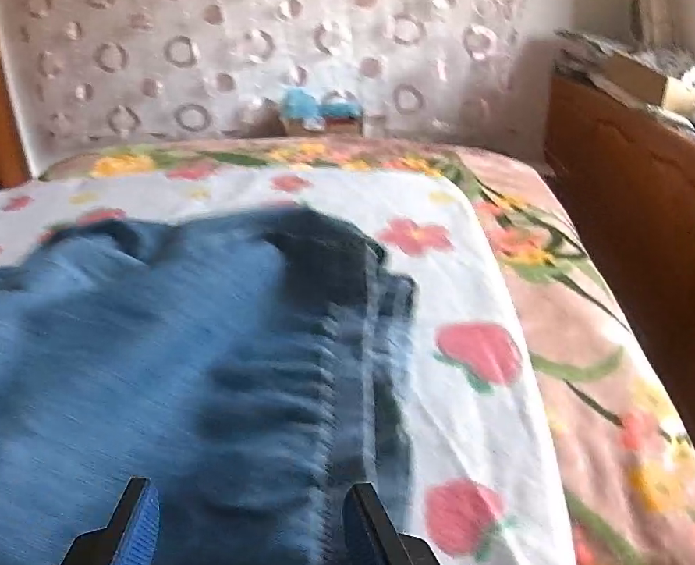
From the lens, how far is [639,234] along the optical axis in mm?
1380

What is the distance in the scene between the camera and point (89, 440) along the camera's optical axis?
15.4 cm

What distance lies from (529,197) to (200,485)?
1172 mm

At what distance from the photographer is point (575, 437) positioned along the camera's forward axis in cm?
52.0

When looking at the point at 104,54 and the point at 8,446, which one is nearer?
the point at 8,446

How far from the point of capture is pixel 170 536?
5.15 inches

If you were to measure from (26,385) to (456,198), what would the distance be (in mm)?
352

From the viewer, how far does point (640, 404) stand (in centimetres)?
57.0

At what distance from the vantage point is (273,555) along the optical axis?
12.5cm

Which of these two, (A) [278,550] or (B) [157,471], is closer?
(A) [278,550]

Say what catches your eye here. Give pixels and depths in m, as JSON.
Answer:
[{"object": "gathered elastic waistband", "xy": [326, 398], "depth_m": 0.187}, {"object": "bed", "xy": [498, 413], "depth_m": 0.208}, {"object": "pants", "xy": [45, 413], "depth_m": 0.152}]

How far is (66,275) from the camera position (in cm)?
22.9

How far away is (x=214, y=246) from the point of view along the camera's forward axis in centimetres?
23.1

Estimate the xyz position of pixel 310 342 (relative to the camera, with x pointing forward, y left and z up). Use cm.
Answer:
(21.4, 1.7, -2.7)

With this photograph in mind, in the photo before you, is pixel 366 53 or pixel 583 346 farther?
pixel 366 53

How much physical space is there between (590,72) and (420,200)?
1.730 meters

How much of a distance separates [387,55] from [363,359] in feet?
6.411

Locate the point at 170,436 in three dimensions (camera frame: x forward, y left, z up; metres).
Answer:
(0.167, 0.067, -0.058)
